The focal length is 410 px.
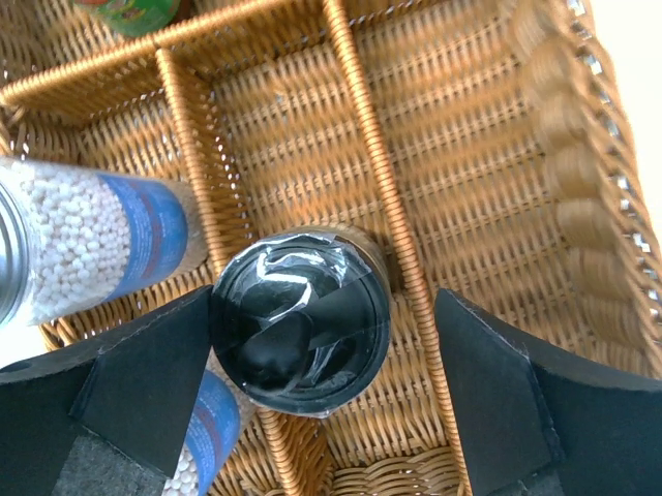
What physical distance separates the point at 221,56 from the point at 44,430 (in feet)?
0.636

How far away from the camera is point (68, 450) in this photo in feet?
0.232

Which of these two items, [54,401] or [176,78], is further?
[176,78]

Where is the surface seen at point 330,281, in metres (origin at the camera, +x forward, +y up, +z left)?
(0.127, -0.011, 0.003)

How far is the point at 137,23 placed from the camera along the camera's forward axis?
8.09 inches

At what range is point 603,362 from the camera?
0.224 m

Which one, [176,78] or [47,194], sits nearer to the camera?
[47,194]

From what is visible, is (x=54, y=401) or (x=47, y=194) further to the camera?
(x=47, y=194)

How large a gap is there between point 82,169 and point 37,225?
0.046 meters

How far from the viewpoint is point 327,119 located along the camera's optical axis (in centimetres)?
23.3

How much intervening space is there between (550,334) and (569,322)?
0.012m

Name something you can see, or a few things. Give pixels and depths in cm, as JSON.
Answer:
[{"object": "basket", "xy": [486, 207], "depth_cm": 22.9}, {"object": "squat black-capped bottle", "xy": [300, 320], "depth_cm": 12.4}]

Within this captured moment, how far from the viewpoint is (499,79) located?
22.2cm

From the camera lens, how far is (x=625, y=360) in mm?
201

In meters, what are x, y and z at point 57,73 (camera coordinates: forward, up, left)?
(0.189, 0.081, 0.133)

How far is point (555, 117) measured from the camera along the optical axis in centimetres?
19.6

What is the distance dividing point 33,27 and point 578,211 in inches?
12.82

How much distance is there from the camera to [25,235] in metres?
0.110
